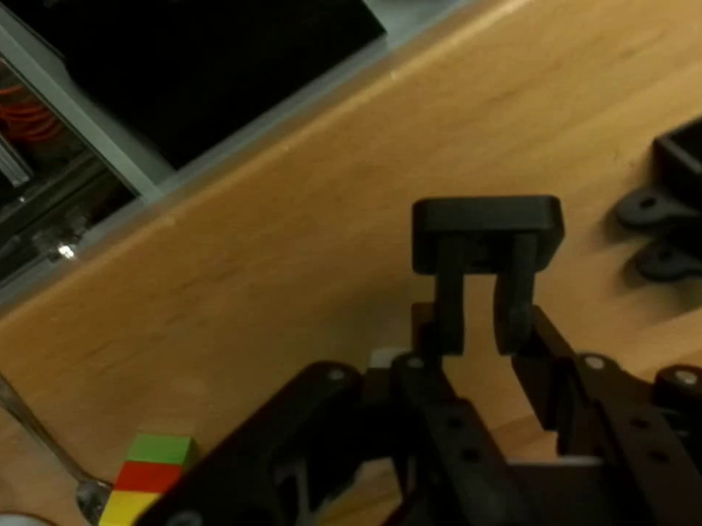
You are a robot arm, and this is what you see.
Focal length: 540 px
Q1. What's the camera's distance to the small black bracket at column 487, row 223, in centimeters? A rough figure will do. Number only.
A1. 14

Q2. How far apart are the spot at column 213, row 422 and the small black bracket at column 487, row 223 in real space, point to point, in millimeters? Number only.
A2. 235

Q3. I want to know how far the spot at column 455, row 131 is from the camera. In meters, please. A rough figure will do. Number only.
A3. 0.21

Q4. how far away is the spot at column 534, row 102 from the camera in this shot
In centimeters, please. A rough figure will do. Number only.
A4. 20

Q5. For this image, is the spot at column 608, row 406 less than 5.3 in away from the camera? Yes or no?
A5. yes

